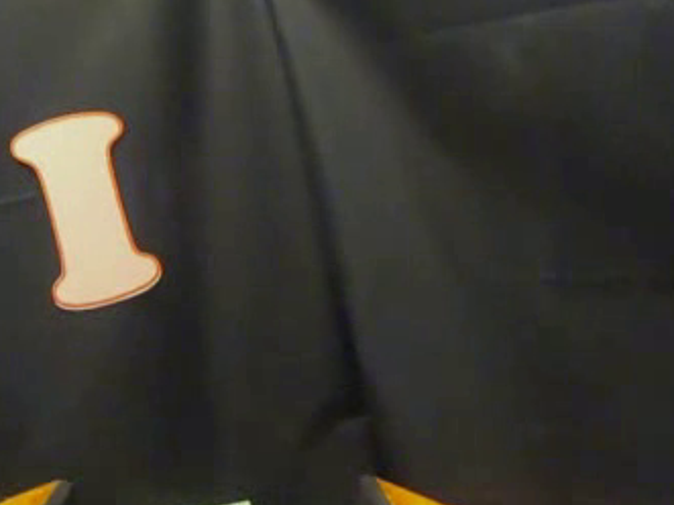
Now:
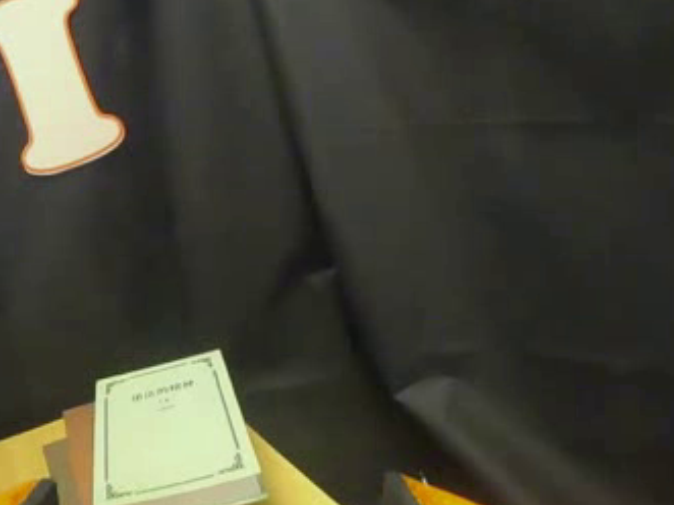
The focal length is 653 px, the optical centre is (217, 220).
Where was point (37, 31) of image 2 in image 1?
[78, 158]
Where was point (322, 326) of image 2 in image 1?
[351, 471]
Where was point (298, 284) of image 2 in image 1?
[331, 430]
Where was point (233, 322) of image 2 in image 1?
[262, 466]
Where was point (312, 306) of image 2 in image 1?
[344, 452]
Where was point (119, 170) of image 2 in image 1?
[152, 309]
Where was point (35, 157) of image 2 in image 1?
[67, 291]
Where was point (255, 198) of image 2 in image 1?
[291, 340]
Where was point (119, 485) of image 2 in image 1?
out of view
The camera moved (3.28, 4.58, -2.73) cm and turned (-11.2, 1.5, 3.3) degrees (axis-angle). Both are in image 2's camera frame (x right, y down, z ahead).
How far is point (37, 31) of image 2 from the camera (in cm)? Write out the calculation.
Match in image 1: (78, 158)
Lens distortion: too large to triangulate
Depth ~ 91.5 cm
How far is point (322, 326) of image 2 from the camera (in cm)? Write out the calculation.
Match in image 1: (351, 471)
Lens distortion: too large to triangulate
Depth ~ 103.4 cm
